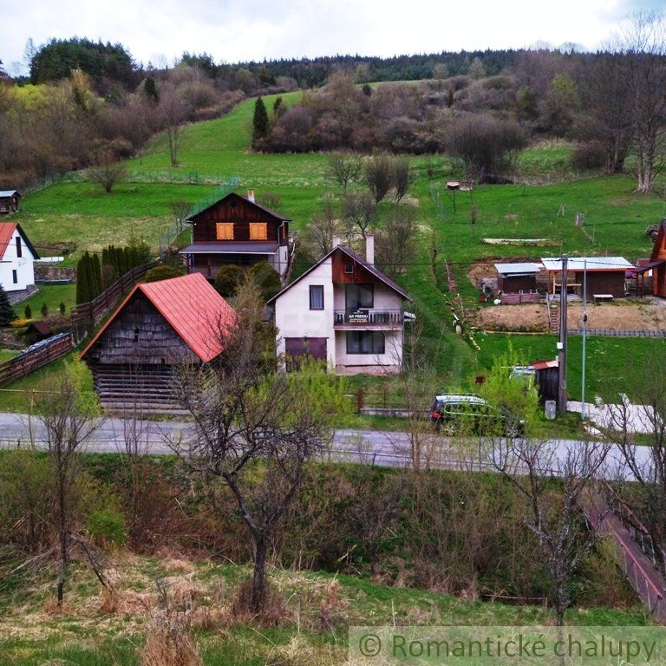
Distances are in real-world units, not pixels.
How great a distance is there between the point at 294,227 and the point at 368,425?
31803 millimetres

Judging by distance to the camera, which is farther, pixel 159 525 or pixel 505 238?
pixel 505 238

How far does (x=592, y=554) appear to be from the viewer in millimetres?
19156

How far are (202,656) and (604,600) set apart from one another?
37.4ft

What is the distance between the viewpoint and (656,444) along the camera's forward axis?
53.7 feet

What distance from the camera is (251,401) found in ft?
58.9

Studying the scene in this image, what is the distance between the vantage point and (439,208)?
5928 centimetres

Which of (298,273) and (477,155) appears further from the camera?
(477,155)

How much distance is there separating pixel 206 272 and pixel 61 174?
38900 mm

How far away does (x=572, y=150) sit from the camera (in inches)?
2963

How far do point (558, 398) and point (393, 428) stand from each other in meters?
6.71

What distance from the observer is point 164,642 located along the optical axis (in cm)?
1038

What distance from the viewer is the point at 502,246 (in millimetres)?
47875

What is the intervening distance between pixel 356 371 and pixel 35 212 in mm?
41952

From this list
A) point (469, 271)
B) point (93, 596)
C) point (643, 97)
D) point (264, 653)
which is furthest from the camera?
point (643, 97)

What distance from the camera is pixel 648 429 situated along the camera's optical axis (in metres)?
22.2

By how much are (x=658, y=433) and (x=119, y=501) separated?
565 inches

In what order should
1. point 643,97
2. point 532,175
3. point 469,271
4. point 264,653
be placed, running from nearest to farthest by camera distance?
1. point 264,653
2. point 469,271
3. point 643,97
4. point 532,175

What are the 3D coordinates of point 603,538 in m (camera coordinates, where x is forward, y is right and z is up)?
(18.02, 6.82, -5.16)

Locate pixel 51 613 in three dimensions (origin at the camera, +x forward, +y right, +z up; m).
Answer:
(14.51, -5.70, -5.68)

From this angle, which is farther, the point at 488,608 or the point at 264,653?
the point at 488,608

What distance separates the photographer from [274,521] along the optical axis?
531 inches

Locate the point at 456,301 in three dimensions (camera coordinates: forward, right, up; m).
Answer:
(39.53, 6.82, 1.75)
